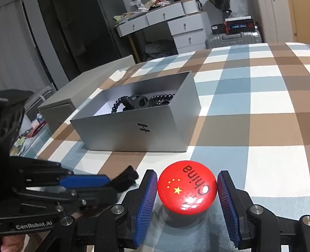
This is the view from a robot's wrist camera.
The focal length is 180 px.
How far are the grey cabinet @ <58, 110> and the surface at <230, 109> from each other?
1: 0.620 m
2: 2.033 m
3: 1.123 m
1
Could you check which is nearer to the camera, the surface at <94, 102> or the grey cabinet @ <58, 110>?
1: the surface at <94, 102>
2: the grey cabinet @ <58, 110>
1
Can you tell how far the surface at <105, 247> is from the camera?
1: 0.028 m
2: 0.056 m
2
For this image, determine the depth of the surface at <230, 109>.
1: 0.241 m
2: 0.056 m
3: 0.117 m
1
